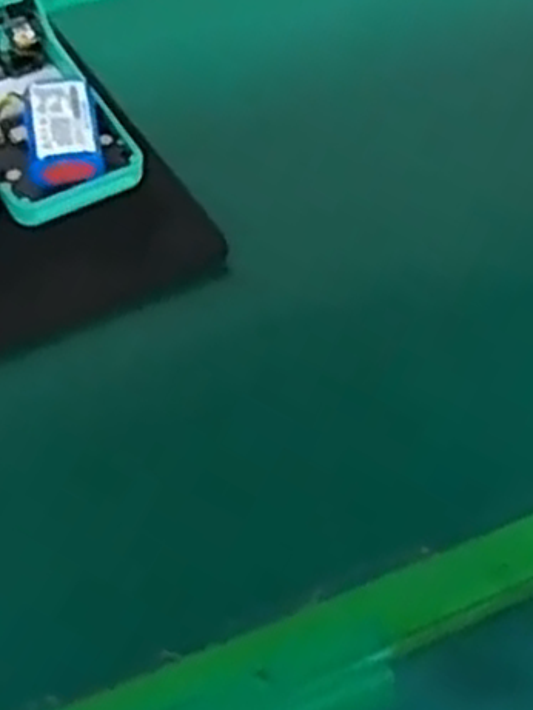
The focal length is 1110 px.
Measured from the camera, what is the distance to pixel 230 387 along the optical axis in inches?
32.67

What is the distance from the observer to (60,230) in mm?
573

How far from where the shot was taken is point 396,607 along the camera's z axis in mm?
440

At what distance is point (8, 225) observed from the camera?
0.570 m

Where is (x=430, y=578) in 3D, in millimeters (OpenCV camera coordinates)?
(66, 90, 444)

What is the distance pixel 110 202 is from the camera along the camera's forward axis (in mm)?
580

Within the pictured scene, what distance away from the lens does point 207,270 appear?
57.0 centimetres

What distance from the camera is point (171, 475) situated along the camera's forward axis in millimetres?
820

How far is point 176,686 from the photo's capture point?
0.423 metres

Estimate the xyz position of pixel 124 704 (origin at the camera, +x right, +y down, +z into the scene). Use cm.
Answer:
(-5.4, 13.2, 41.8)

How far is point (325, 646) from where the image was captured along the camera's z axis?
432 millimetres
